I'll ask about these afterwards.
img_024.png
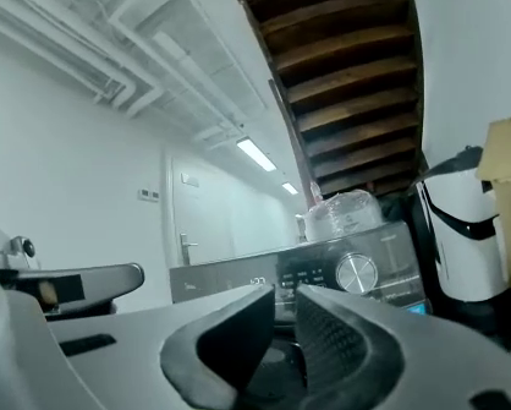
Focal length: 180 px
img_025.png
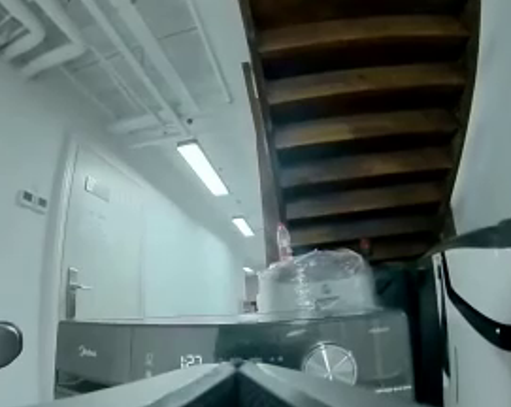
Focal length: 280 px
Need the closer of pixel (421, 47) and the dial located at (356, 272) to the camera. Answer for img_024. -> dial located at (356, 272)
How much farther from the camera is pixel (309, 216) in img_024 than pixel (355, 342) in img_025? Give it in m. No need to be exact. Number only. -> 0.90
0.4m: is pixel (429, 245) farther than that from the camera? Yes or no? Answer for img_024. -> yes
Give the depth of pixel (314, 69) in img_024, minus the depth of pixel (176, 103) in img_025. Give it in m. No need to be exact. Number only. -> -0.88
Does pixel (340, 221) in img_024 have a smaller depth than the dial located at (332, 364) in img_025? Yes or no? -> no
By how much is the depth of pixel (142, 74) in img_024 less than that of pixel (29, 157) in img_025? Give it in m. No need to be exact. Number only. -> 0.22
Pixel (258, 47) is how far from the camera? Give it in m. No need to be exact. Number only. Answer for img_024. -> 1.20
